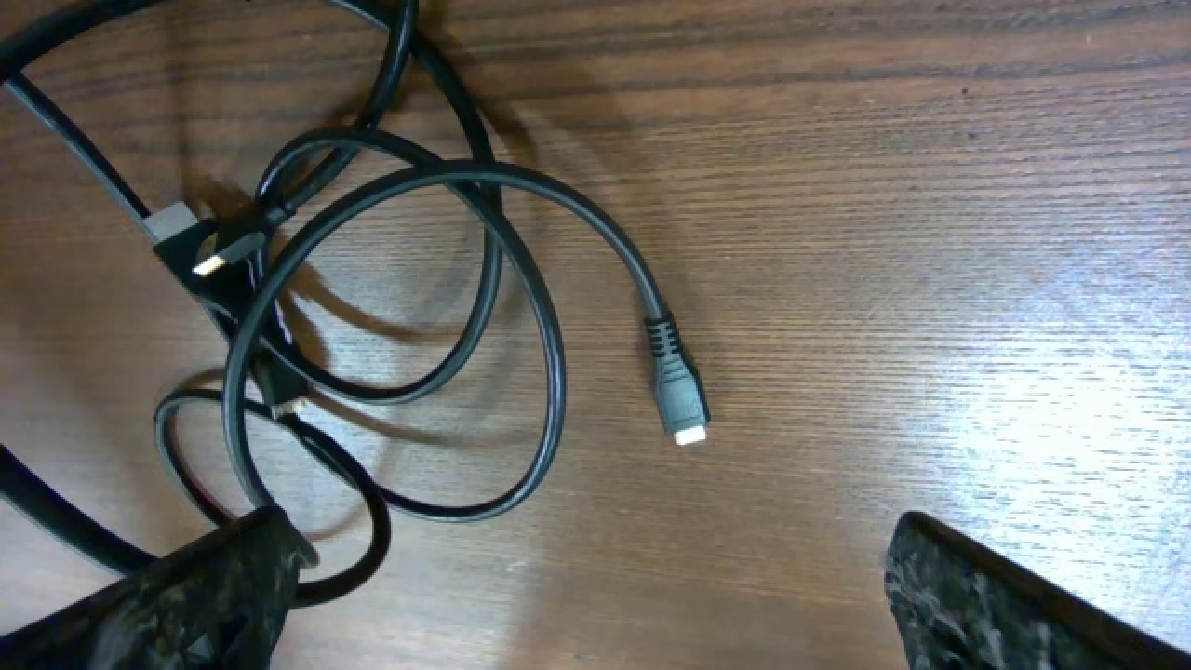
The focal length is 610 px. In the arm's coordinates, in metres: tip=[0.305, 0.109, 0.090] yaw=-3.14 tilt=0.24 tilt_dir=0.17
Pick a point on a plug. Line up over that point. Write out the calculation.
Plug: pixel (680, 397)
Where the gripper would land: (668, 308)
Gap right in the image ~ 0.007 m
Gap up in the image ~ -0.026 m
Image right, in the arm's axes = (cos(yaw), sin(yaw)) = (cos(-3.14), sin(-3.14)) = (-1.000, -0.002)
Image up, in the arm's axes = (-sin(yaw), cos(yaw)) = (0.002, -1.000)
Move = gap right * image right + gap up * image up = 0.007 * (-1.000, -0.002) + (-0.026) * (0.002, -1.000) = (-0.007, 0.026) m
Goal = tip + move = (0.305, 0.109) + (-0.007, 0.026) = (0.298, 0.135) m
Length of the move = sqrt((-0.007)**2 + 0.026**2) = 0.027 m
Lined up already (within 0.02 m)? 0.027 >= 0.02, so no
